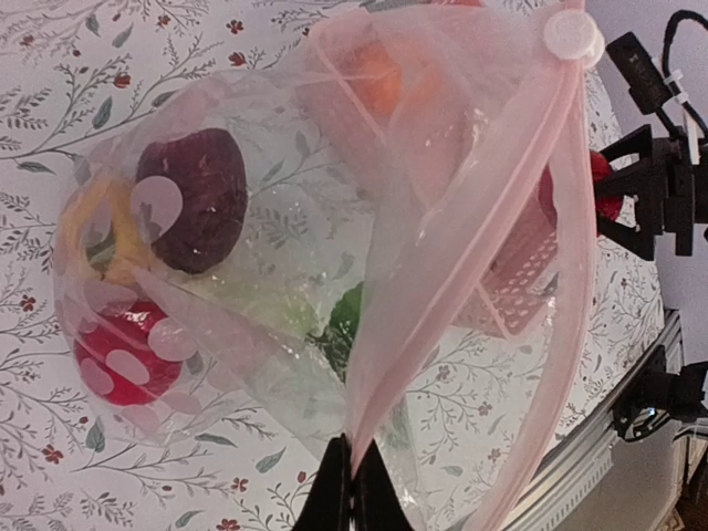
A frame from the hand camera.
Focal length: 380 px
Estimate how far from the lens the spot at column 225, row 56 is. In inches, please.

Approximately 11.6 inches

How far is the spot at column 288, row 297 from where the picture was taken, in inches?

Approximately 11.5 inches

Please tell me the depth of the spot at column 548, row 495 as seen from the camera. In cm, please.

Approximately 39.3 centimeters

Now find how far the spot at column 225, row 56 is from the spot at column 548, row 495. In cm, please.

Approximately 63.5 centimeters

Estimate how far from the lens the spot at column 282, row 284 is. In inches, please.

Approximately 11.5 inches

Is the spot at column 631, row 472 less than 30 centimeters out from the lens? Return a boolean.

False

